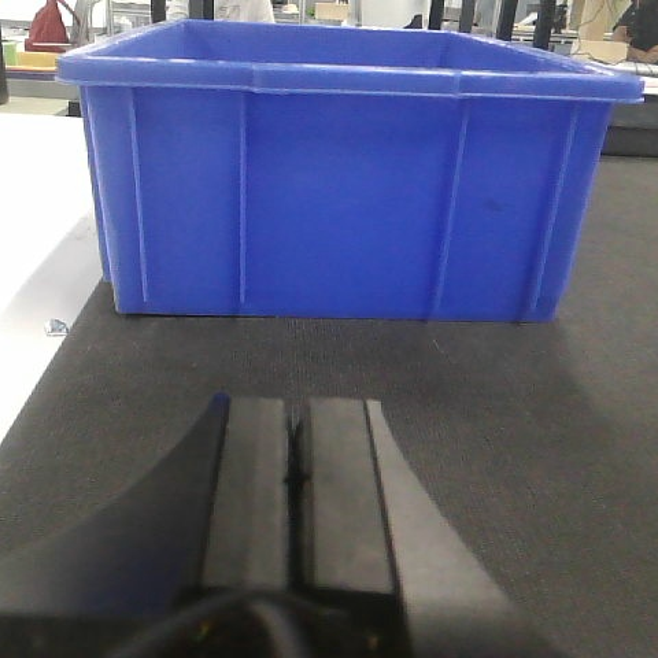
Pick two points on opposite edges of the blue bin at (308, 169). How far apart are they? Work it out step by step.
Real size ≈ 32.4 cm
Edge pixels: (90, 165), (593, 175)
Apparent size = √((593 - 90)² + (175 - 165)²) = 503 px
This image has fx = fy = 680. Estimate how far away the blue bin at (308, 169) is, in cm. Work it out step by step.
Distance = focal length · real size / apparent size = 680 · 32.4 / 503 = 43.8 cm
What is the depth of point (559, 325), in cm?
48.6
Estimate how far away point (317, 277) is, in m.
0.464
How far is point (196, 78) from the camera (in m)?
0.397
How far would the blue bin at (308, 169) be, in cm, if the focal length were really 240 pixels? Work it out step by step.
Distance = focal length · real size / apparent size = 240 · 32.4 / 503 = 15.5 cm
